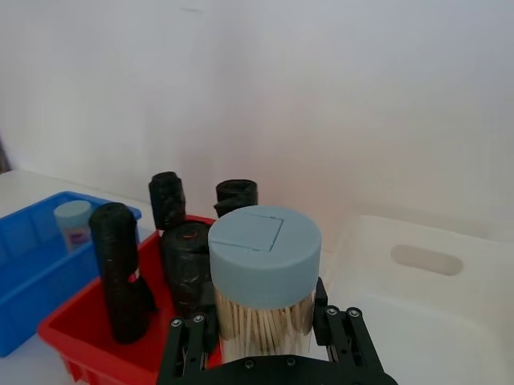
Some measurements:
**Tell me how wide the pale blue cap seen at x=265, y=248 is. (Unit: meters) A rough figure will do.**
0.04 meters.

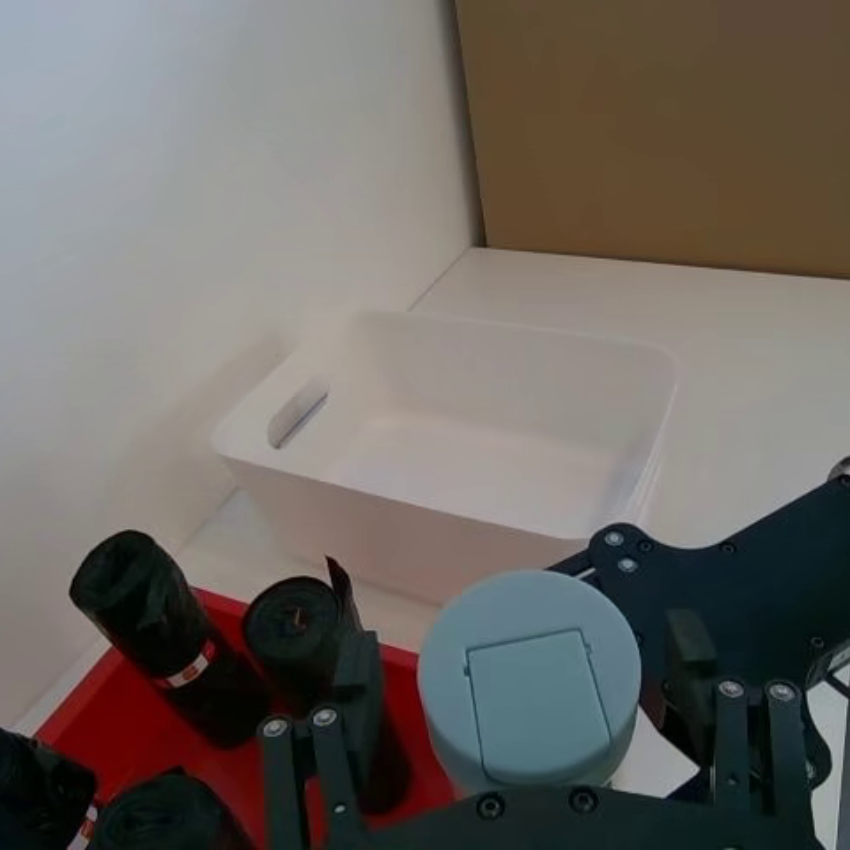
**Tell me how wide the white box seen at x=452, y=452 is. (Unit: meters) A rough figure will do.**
0.22 meters.

